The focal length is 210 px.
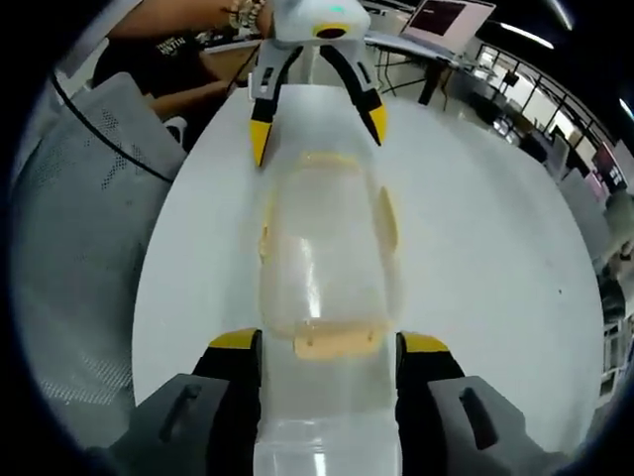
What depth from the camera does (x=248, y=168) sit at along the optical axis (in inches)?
8.55

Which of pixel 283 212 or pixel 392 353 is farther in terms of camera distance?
pixel 283 212

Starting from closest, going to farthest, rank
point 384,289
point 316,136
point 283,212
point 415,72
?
point 384,289 < point 283,212 < point 316,136 < point 415,72

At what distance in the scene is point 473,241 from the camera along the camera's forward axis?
8.00 inches

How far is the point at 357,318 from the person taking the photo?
0.493ft

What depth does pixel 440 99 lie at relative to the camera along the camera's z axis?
107.67 inches

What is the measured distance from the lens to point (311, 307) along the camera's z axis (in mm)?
151

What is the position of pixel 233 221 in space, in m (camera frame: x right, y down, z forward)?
(-0.085, -0.019, 0.180)

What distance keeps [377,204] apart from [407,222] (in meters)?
0.036

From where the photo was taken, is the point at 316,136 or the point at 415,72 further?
the point at 415,72

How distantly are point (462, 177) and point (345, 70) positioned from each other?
0.758 ft

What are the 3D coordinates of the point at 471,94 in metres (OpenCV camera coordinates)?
(3.120, -3.158, 2.818)

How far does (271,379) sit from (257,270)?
0.280ft

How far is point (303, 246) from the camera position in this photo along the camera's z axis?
176 millimetres

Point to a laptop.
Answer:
(441,21)

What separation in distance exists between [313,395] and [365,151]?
0.271 meters

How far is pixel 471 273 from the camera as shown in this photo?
182 mm

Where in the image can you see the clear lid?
(322, 437)

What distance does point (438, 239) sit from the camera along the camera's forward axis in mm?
197
